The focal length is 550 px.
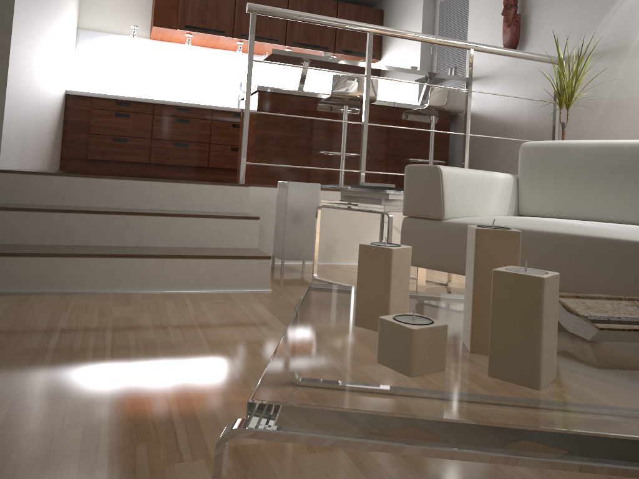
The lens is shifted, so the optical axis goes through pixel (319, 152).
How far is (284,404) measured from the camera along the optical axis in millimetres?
576

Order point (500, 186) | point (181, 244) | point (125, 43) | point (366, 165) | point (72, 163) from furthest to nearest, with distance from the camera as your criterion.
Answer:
point (125, 43), point (72, 163), point (366, 165), point (181, 244), point (500, 186)

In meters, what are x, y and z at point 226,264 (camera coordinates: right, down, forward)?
(-0.39, 0.48, 2.31)

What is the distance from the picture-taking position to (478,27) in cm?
493

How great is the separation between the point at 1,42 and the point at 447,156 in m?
3.69

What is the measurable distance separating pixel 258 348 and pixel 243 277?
2.60 feet

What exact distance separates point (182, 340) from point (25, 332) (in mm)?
451

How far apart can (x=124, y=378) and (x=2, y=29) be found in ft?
7.03

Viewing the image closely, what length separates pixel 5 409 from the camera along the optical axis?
1077 mm

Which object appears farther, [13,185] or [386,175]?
[386,175]

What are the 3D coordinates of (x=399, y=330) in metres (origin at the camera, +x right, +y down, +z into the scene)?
(0.10, 0.23, 0.70)

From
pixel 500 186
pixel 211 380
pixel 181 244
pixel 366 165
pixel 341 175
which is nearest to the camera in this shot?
pixel 211 380

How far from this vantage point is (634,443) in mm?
546

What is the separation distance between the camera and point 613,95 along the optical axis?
3.52 metres

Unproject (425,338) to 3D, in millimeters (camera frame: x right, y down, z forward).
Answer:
(134, 235, 690)

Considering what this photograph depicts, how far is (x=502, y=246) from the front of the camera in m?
0.80

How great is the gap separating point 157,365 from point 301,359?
80 centimetres

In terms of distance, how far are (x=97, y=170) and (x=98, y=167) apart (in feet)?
0.11

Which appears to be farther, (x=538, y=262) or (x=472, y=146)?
(x=472, y=146)

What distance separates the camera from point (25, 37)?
122 inches

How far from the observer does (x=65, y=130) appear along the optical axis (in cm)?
552

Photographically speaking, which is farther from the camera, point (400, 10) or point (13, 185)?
point (400, 10)

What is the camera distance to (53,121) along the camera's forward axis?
4696 mm
